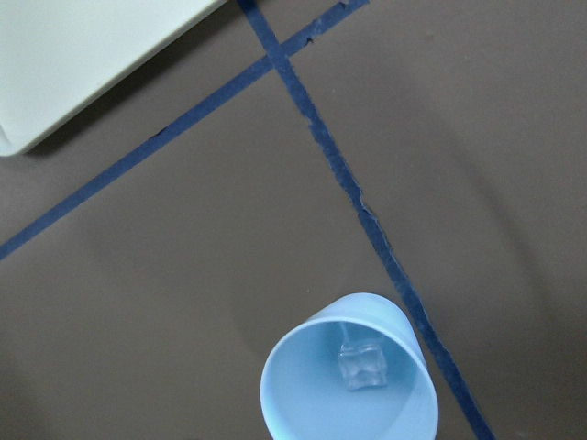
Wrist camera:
How far is point (145, 114) from me, looking through this camera?
Answer: 0.287 m
State how much farther from the camera point (152, 138) is than point (432, 270).
Answer: 0.042 m
Need the farther of point (263, 289) and point (532, 192) from the camera.
Answer: Point (263, 289)
Work out how far point (345, 145) is from the camera's viewpoint.
Answer: 0.253 m
How far does the camera sit from point (360, 357)?
Answer: 0.250 m
Straight-line distance, point (345, 145) to point (532, 192)?
Answer: 0.105 m
